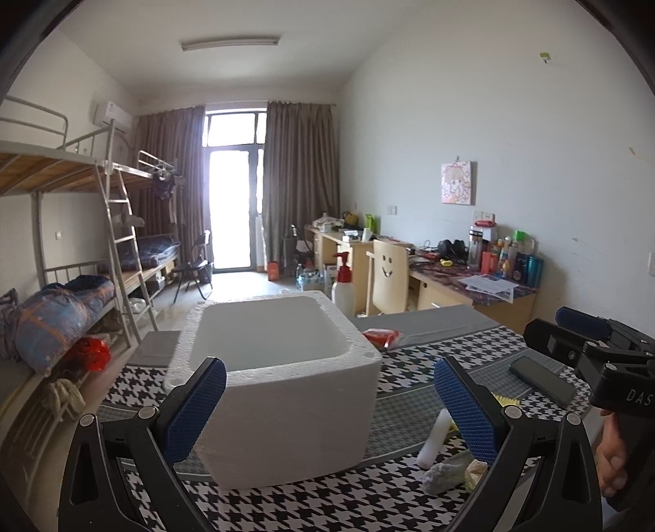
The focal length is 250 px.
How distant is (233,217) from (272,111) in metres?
1.78

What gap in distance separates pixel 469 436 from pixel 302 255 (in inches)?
127.31

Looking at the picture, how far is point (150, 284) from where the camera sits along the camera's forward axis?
2443mm

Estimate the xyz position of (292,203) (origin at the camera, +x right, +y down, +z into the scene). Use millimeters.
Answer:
(-551, -1228, 3615)

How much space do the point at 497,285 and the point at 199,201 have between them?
3645 millimetres

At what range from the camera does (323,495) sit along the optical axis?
0.648 feet

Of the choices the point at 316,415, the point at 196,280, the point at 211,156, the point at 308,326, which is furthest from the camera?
the point at 211,156

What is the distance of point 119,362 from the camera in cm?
132.9

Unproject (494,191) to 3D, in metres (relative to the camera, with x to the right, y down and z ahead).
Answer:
(0.956, -0.544, 1.158)

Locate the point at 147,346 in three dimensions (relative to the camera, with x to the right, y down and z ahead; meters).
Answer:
(-0.404, 0.136, 0.444)

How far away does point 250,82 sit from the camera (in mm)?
2750

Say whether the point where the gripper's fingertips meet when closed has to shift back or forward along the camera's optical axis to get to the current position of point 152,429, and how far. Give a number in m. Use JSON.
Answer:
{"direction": "back", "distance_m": 0.076}

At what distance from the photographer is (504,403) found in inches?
11.06

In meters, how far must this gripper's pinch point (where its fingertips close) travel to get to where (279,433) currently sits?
0.11

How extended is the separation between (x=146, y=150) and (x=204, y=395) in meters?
4.30

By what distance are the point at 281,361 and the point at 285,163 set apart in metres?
3.67

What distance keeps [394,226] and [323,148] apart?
2.07 meters

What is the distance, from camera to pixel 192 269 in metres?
2.70

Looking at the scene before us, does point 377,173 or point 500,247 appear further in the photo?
point 377,173

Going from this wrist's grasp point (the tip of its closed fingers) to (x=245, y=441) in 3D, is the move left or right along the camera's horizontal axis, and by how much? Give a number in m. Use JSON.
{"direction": "left", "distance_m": 0.069}

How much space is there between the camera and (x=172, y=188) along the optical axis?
94.89 inches

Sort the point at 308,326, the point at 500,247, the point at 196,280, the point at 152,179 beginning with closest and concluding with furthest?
the point at 308,326 < the point at 500,247 < the point at 152,179 < the point at 196,280

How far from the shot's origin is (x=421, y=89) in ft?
5.04

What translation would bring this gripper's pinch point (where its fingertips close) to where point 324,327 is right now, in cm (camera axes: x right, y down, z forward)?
(-0.5, 1.4, 15.6)

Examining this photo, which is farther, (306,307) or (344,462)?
(306,307)

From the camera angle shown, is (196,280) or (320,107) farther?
(320,107)

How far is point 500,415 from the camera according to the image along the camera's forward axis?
61 millimetres
